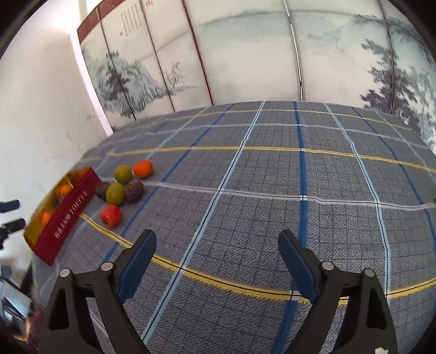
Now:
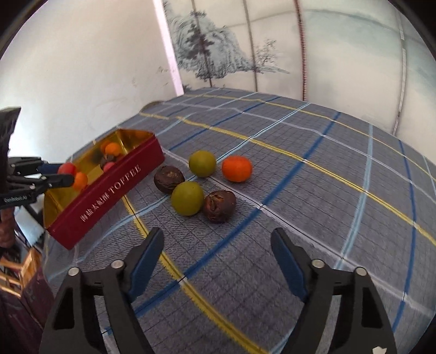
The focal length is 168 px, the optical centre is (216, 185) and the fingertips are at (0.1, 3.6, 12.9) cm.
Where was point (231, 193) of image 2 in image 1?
[138, 182]
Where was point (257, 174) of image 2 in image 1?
[159, 167]
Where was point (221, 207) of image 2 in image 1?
[132, 190]
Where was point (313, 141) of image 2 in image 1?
[202, 132]
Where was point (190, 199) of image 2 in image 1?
[116, 194]
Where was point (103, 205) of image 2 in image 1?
[68, 223]
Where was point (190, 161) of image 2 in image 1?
[115, 175]
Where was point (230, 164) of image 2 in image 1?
[136, 167]
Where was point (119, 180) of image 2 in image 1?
[74, 202]
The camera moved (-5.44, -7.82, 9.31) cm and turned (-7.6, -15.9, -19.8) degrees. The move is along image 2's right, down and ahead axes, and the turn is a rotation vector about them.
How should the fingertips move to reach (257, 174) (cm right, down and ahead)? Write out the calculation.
Match in image 1: (159, 167)
Lens distortion: too large to triangulate
Depth ≈ 21.6 cm
Right of the camera ≈ 5.4 cm
Down from the camera ≈ -1.5 cm
From the fingertips = (right, down, depth) − fingertips = (5.4, -1.5, 21.6) − (0.1, 3.6, 12.9) = (5.3, -5.1, 8.7) cm
Would closing now pinch that exact spot? no
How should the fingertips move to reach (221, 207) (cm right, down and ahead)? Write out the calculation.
Match in image 1: (132, 190)
Lens distortion: small
Without the rotation = (132, 190) rotated by (7.6, 15.9, 19.8) degrees = (189, 149)
Disparity in y = 149 − 207 = -58 px
Pixels from centre = 149 − 185 = -36 px
Depth = (focal length × move down − pixels from centre × move ahead) / disparity = (168 × (-7.82) − (-36) × 9.31) / (-58) = (-1313.76 − (-335.16)) / (-58) = -978.6 / (-58) = 16.9 cm
Right of the camera = (x − centre x) × depth / focal length = (221 − 216) × 16.9 / 168 = 0.5 cm
Down from the camera = (y − centre y) × depth / focal length = (207 − 185) × 16.9 / 168 = 2.2 cm
From the fingertips = (right, down, depth) − fingertips = (0.5, 2.2, 16.9) − (0.1, 3.6, 12.9) = (0.4, -1.4, 4.0) cm
Would closing now pinch that exact spot? no
